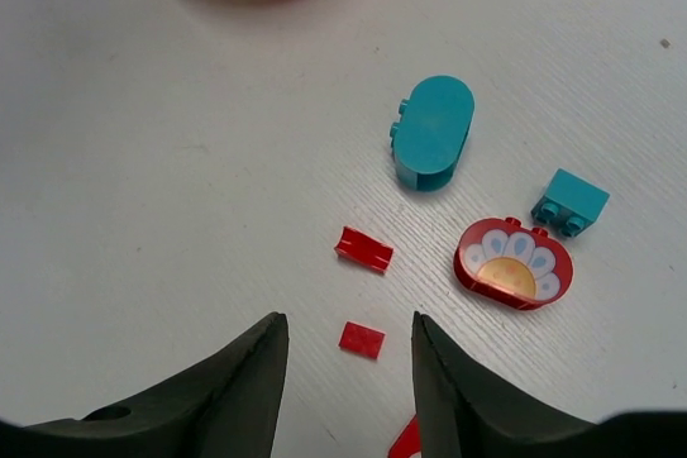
Q1. Would a move to the left bring the gripper in line with the small teal brick at (569, 205)? Format: JSON
A1. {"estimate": false}

Q2. State the lateral offset of the rounded teal lego at (429, 136) with respect to the gripper tips. [cm] Format: JSON Positive means right.
A2. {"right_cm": 4.0}

Q3. What is the distance between the camera and the rounded teal lego at (429, 136) (cm)? Format: JSON
A3. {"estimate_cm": 28.7}

